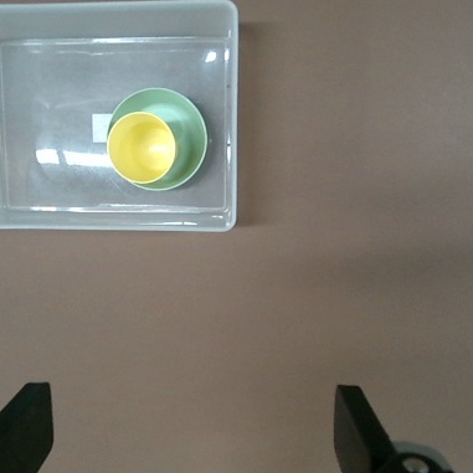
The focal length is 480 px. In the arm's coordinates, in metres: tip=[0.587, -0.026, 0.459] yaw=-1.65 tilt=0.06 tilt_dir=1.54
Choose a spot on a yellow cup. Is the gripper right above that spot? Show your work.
Yellow cup: pixel (140, 143)
Going straight down, the gripper lands at: (238, 247)
Gap right in the picture ≈ -0.105 m
Gap up in the picture ≈ 0.129 m
Picture right, in the arm's axes = (cos(yaw), sin(yaw)) = (cos(-1.65), sin(-1.65)) = (-0.079, -0.997)
Picture up, in the arm's axes = (-sin(yaw), cos(yaw)) = (0.997, -0.079)
Move = gap right * picture right + gap up * picture up = -0.105 * (-0.079, -0.997) + 0.129 * (0.997, -0.079) = (0.137, 0.094) m
New position = tip + move = (0.587, -0.026) + (0.137, 0.094) = (0.724, 0.068) m
Distance to move = sqrt(0.137^2 + 0.094^2) = 0.166 m
Lined up (within 0.02 m)? 0.166 >= 0.02, so no
